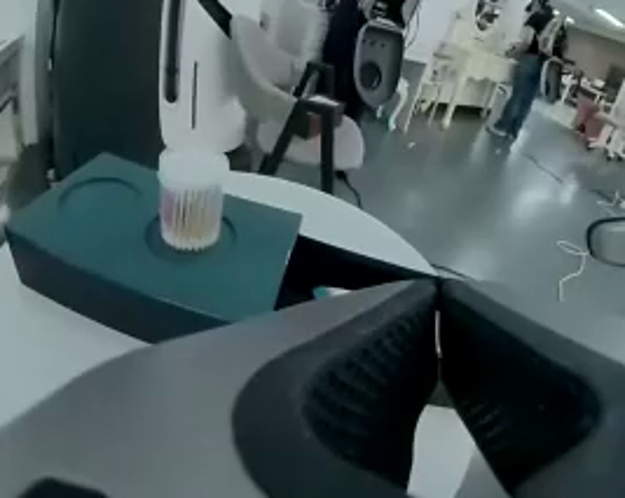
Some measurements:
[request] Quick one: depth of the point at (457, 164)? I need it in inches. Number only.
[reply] 94.4
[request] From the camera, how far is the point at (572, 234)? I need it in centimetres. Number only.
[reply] 189.1
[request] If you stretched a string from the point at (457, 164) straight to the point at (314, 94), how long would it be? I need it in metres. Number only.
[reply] 1.432
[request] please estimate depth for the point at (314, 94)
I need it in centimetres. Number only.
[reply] 142.3
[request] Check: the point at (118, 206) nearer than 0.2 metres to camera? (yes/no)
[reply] no
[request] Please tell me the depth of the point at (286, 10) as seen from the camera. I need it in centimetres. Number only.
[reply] 223.9
